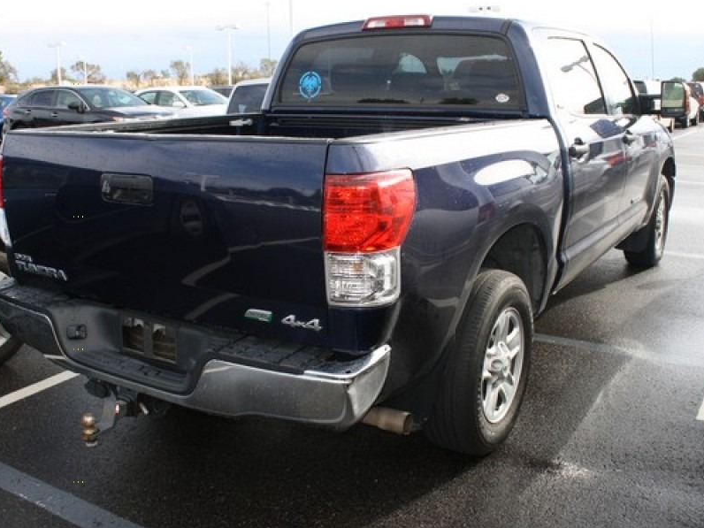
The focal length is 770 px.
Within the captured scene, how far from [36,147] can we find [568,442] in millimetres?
2683

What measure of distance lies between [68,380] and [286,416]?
2.32 meters

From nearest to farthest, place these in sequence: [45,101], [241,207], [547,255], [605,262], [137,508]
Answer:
[241,207], [137,508], [547,255], [605,262], [45,101]

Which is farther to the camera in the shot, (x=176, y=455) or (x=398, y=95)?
(x=398, y=95)

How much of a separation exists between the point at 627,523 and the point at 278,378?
148cm

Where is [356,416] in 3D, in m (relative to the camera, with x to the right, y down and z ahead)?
(0.02, 0.50, 2.53)

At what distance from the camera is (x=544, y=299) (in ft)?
13.0

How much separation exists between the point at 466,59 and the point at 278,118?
125 cm

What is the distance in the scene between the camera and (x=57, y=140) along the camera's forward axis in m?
3.08

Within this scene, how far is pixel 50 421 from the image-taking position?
3.87 meters

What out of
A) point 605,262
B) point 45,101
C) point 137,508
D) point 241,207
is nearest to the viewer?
point 241,207

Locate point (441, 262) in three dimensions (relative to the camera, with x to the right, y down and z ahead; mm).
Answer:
(325, -7, 2791)

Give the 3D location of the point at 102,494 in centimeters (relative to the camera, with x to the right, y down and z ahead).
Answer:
(-102, 94, 316)

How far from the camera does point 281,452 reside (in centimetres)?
352

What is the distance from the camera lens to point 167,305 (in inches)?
114

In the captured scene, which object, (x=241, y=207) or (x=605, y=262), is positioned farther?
(x=605, y=262)

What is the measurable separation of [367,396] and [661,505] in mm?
1361

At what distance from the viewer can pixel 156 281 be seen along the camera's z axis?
2879 mm

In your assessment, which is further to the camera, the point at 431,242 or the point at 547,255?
the point at 547,255

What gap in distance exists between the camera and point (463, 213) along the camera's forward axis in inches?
114

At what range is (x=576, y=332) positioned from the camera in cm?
509

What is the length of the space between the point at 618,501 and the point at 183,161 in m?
2.14

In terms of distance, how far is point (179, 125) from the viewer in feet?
13.7
